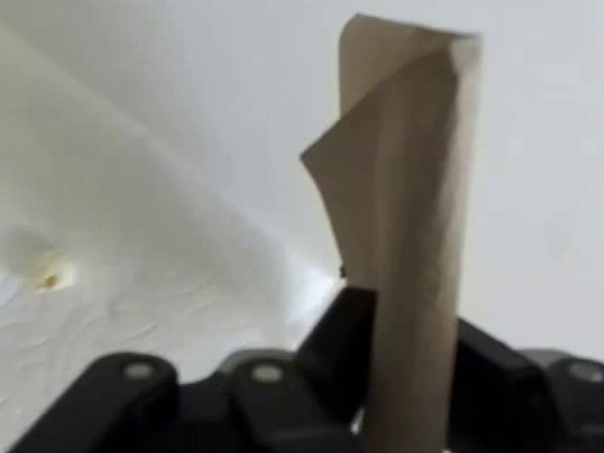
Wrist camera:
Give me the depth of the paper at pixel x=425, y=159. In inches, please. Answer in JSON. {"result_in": 4.9}
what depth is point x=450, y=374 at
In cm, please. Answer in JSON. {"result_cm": 13.1}
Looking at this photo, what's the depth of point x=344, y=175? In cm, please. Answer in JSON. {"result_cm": 16.6}
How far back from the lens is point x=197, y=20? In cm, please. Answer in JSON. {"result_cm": 27.1}
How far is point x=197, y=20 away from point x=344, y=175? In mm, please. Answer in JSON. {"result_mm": 126}
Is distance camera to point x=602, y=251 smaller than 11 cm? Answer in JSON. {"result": false}
